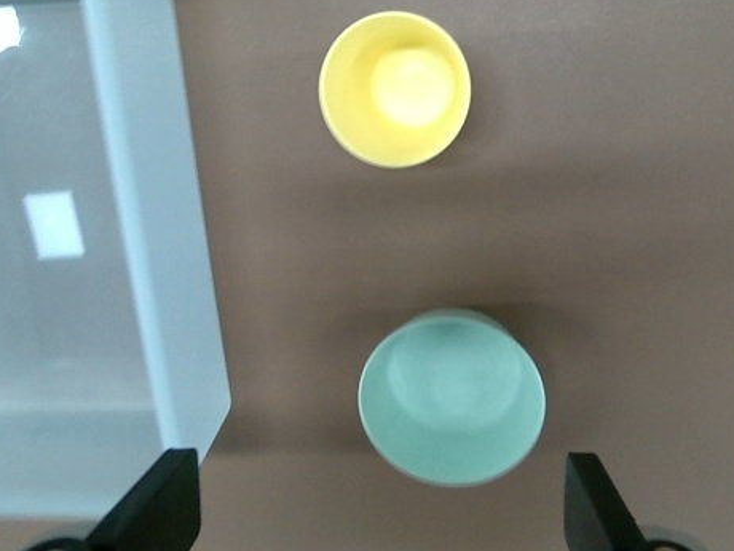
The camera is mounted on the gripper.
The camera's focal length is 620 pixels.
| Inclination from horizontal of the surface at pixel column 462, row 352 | 2 deg |
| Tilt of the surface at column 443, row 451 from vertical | 13 deg |
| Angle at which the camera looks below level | 68 deg |
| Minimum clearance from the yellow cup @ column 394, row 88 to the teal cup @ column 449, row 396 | 4.2 inches |
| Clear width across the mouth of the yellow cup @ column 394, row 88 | 2.8 inches |
